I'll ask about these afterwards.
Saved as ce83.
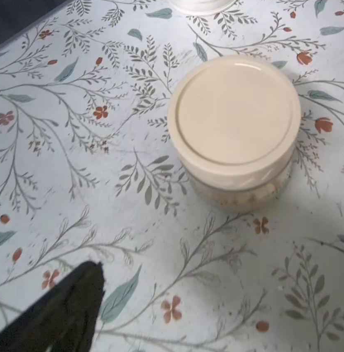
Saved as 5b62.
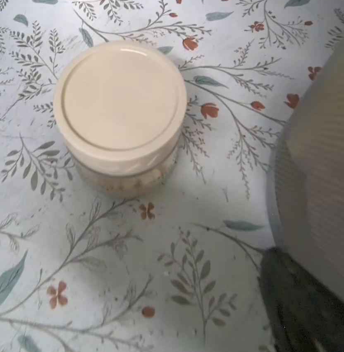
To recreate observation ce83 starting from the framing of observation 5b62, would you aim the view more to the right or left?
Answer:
Left.
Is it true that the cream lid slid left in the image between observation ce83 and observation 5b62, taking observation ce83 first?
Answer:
Yes.
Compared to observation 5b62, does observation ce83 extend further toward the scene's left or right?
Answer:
Left.
